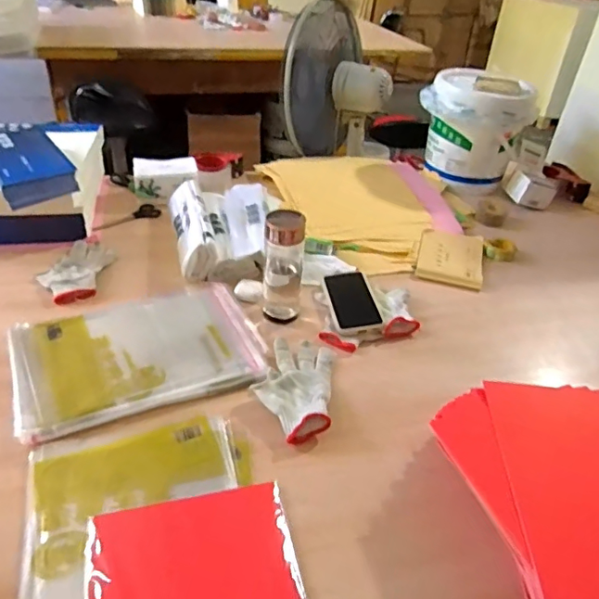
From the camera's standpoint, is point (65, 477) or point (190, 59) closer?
point (65, 477)

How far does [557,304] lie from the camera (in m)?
1.046

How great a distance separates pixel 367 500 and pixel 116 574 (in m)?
0.288

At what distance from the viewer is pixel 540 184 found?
131.2 cm

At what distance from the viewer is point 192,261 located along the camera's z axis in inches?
37.07

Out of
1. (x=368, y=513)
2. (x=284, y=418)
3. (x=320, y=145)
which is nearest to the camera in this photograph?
(x=368, y=513)

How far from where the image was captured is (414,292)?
971 mm

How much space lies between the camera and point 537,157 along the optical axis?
134.0 centimetres

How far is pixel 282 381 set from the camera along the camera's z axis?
2.478ft

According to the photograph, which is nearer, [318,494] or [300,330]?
[318,494]

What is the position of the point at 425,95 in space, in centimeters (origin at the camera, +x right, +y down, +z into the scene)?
(32.4, -52.5, 135.0)

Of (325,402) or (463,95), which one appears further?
(463,95)

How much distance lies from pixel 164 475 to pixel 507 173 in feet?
3.814

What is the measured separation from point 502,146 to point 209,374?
3.196 feet

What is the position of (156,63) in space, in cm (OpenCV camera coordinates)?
(-64.2, -105.8, 234.5)

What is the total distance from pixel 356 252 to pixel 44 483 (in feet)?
2.302

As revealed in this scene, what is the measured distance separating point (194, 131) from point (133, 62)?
423 millimetres

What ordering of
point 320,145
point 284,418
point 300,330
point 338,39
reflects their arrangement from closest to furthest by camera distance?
point 284,418 < point 300,330 < point 338,39 < point 320,145

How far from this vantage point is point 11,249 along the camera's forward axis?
3.305ft

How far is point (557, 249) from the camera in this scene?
1.160m

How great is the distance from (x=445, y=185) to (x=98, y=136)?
860 mm

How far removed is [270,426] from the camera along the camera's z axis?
713 millimetres

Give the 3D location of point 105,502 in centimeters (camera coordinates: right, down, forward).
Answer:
(-22.4, 23.3, 60.3)
